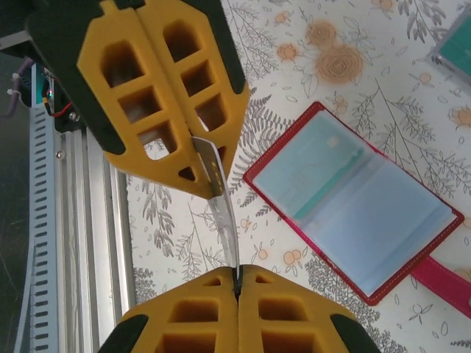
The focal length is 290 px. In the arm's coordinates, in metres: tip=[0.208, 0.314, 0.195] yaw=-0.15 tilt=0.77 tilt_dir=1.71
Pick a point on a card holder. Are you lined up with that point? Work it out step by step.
Card holder: pixel (353, 199)
Going straight down, the gripper lands at: (291, 264)
Gap right in the picture ≈ 0.058 m
Gap up in the picture ≈ 0.054 m
Picture right, in the arm's axes = (cos(yaw), sin(yaw)) = (cos(-0.15), sin(-0.15)) = (0.989, -0.149)
Picture up, in the arm's axes = (-sin(yaw), cos(yaw)) = (0.149, 0.989)
Move = gap right · picture right + gap up · picture up = 0.058 · (0.989, -0.149) + 0.054 · (0.149, 0.989) = (0.065, 0.045) m
Target = tip + move = (0.208, 0.314) + (0.065, 0.045) = (0.273, 0.359) m
Distance to move = √(0.065² + 0.045²) = 0.079 m
Lined up (within 0.02 m)? 0.079 ≥ 0.02, so no
